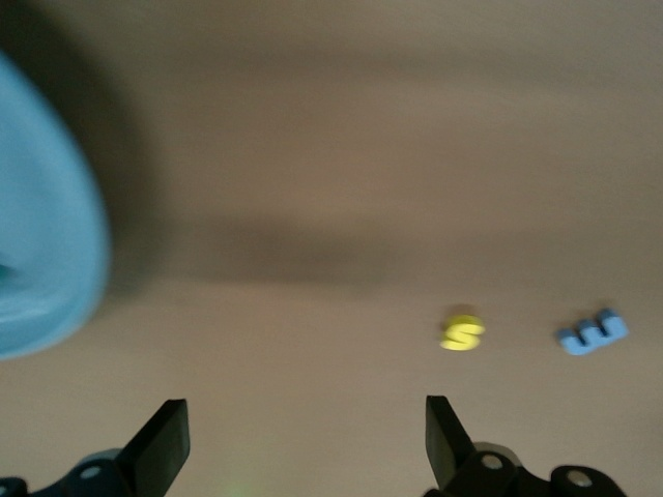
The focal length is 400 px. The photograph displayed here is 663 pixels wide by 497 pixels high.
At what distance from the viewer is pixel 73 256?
0.631 feet

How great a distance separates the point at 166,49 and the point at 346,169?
0.086 m

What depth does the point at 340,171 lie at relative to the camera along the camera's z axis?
0.607 ft

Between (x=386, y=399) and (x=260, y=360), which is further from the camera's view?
(x=386, y=399)

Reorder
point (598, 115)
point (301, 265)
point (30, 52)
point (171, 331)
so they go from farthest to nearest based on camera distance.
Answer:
point (171, 331) > point (301, 265) > point (598, 115) > point (30, 52)

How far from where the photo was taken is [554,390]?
0.977 feet

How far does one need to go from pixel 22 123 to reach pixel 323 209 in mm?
127

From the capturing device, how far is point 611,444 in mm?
351

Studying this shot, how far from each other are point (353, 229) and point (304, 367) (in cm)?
11.4

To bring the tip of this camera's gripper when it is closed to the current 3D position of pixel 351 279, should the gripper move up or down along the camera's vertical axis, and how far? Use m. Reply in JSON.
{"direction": "up", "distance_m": 0.048}

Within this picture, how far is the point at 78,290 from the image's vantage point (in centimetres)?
19.6

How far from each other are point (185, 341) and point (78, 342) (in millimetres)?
66

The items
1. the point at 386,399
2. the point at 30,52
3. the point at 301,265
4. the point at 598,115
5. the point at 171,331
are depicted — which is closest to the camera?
the point at 30,52

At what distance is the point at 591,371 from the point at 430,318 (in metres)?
0.138

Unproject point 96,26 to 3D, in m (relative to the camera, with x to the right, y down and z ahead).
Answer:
(-0.087, -0.083, 0.146)

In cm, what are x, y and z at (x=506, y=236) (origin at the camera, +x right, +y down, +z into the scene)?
(9.0, -0.9, 21.1)

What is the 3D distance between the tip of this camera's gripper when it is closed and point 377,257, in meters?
0.086

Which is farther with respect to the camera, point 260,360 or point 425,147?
point 260,360

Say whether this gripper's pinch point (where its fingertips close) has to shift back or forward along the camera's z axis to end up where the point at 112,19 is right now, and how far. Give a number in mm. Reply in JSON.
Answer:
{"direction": "back", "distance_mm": 20}

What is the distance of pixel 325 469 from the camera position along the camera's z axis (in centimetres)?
35.9

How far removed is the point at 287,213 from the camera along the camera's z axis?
19.7 cm

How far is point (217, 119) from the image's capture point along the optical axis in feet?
0.552

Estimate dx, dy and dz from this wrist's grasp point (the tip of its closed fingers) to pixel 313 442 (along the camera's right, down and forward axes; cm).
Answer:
(-0.7, 9.4, 16.5)

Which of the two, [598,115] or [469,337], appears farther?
[469,337]

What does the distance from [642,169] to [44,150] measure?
266 millimetres

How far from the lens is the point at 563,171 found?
0.619ft

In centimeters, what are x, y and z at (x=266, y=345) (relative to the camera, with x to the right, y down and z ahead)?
(-4.3, 5.9, 25.4)
